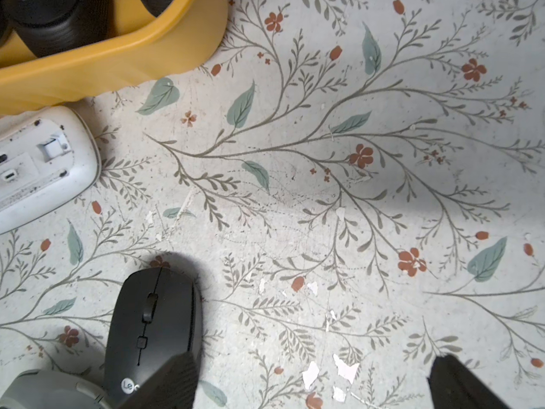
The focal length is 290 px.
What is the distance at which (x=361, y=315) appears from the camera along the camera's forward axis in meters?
0.198

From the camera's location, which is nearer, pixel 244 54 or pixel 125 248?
pixel 244 54

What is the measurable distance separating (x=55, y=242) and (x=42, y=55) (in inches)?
4.88

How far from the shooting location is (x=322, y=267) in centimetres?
20.3

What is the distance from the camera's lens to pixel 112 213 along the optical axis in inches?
9.34

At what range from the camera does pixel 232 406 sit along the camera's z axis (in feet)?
0.723

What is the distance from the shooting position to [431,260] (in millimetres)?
186

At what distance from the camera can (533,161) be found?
170 mm

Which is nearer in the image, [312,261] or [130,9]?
[312,261]

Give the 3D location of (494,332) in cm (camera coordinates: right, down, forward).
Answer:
(15.2, 8.2, 17.8)

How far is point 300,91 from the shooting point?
0.670ft

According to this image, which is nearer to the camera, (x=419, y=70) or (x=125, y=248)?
(x=419, y=70)

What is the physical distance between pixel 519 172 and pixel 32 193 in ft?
1.077

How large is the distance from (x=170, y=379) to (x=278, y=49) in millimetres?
194

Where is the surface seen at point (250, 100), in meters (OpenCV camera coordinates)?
(-0.014, -0.069, 0.212)

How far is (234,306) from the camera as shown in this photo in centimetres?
21.9

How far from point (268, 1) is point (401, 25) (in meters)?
0.095

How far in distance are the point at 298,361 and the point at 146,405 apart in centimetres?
15.3

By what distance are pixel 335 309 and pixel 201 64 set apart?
0.623 feet

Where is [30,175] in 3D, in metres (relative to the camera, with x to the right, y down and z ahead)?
(-0.158, -0.018, 0.221)

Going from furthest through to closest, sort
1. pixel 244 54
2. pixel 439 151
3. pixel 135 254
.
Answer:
pixel 135 254
pixel 244 54
pixel 439 151

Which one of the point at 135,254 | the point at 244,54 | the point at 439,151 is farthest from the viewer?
the point at 135,254

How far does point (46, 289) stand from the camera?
0.251 metres
